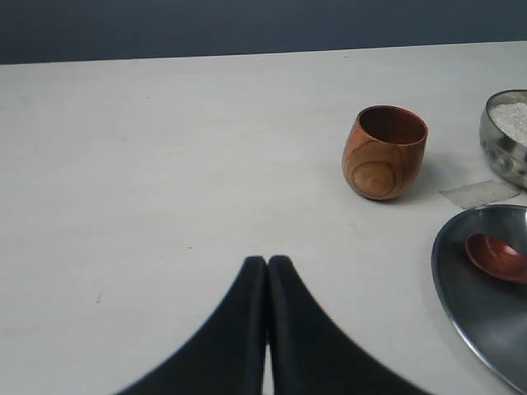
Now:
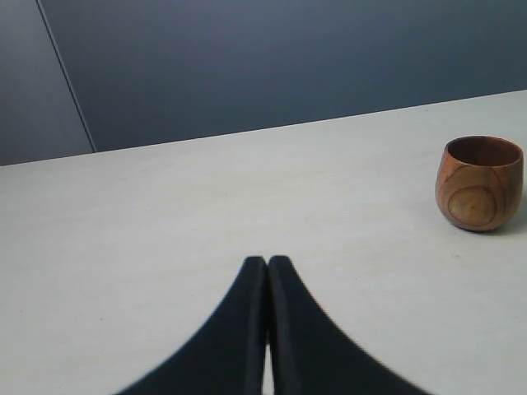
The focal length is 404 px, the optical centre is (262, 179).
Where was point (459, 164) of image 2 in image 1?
[368, 138]
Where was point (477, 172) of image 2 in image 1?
[383, 148]
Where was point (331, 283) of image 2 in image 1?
[231, 252]
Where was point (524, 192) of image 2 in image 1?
[423, 163]
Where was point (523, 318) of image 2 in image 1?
[403, 292]
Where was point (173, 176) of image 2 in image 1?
[60, 109]
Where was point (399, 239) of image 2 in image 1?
[302, 205]
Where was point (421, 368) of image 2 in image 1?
hidden
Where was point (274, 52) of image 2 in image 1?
out of view
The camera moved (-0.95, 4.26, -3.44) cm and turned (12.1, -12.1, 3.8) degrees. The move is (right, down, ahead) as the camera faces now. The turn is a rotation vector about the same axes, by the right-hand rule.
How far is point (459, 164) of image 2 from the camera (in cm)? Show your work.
Same point in image 1: (368, 138)
Lens distortion: small
Corrected for the turn = (368, 138) rotated by (-12.1, 12.1, -3.8) degrees = (466, 214)
Parallax in y = 214 - 164 = 50 px
Pixels from centre = 214 - 179 = 35 px
Depth = (focal length * move down - pixels from centre * move ahead) / parallax = (404 * 4.26 - 35 * (-3.44)) / 50 = (1721.04 - (-120.4)) / 50 = 1841.44 / 50 = 36.8 cm
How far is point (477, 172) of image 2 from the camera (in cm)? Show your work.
Same point in image 1: (383, 148)
Lens distortion: small
Corrected for the turn = (383, 148) rotated by (-12.1, 12.1, -3.8) degrees = (485, 223)
Parallax in y = 223 - 172 = 51 px
Pixels from centre = 223 - 179 = 44 px
Depth = (focal length * move down - pixels from centre * move ahead) / parallax = (404 * 4.26 - 44 * (-3.44)) / 51 = (1721.04 - (-151.36)) / 51 = 1872.4 / 51 = 36.7 cm
